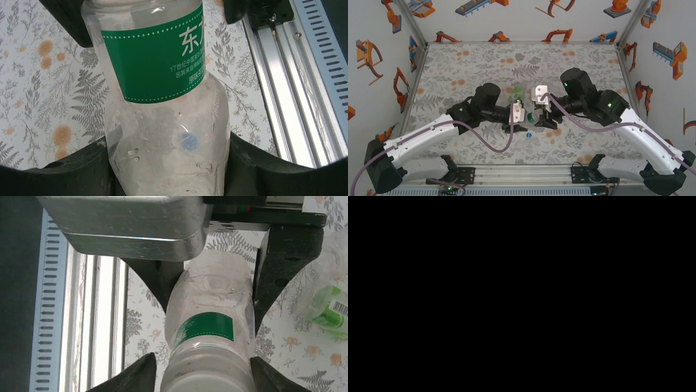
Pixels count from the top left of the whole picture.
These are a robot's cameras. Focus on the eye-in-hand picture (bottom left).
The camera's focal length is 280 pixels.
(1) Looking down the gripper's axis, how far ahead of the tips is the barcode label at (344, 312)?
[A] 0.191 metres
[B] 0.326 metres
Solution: [A] 0.191 metres
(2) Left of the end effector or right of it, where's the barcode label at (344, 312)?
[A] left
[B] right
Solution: [B] right
